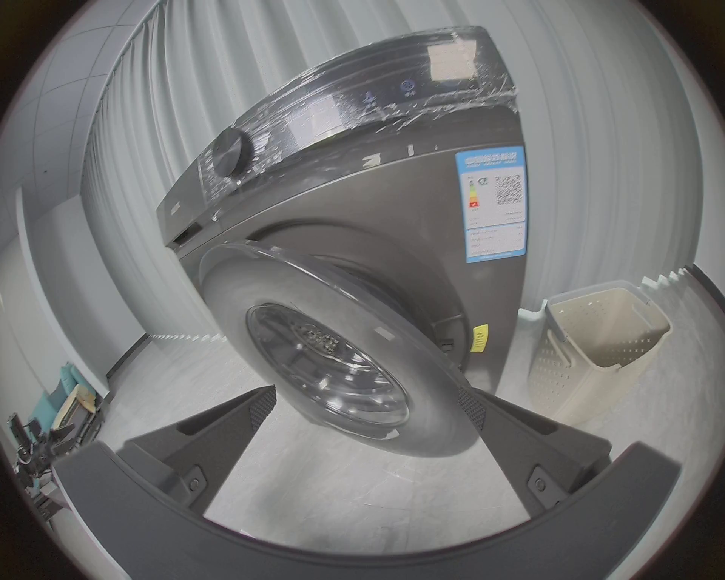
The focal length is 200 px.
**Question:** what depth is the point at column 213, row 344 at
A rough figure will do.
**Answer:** about 142cm

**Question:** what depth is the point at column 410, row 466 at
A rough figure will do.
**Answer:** about 46cm

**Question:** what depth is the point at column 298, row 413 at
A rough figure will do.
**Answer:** about 72cm

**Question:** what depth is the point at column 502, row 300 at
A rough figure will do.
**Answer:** about 21cm

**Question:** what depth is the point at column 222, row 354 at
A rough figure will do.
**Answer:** about 125cm

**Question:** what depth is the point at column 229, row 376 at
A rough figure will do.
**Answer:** about 103cm

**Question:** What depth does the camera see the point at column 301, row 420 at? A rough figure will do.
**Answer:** about 69cm

